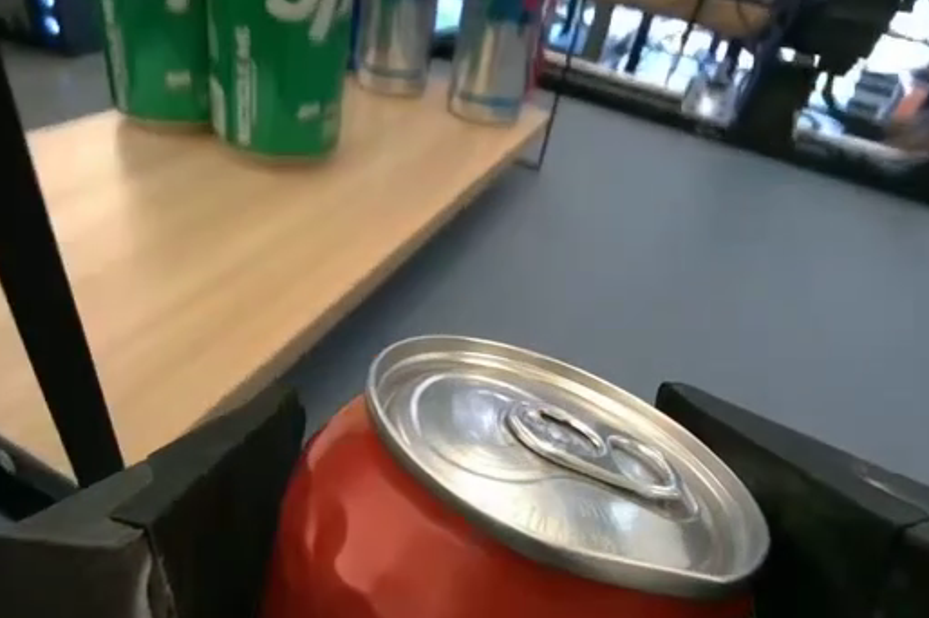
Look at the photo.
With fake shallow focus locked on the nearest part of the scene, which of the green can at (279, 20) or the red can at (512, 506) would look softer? the green can
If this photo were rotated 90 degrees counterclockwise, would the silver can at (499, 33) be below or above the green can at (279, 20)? above
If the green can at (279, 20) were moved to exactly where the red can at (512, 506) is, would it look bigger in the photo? yes
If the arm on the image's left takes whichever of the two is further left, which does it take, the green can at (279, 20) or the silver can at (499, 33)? the green can
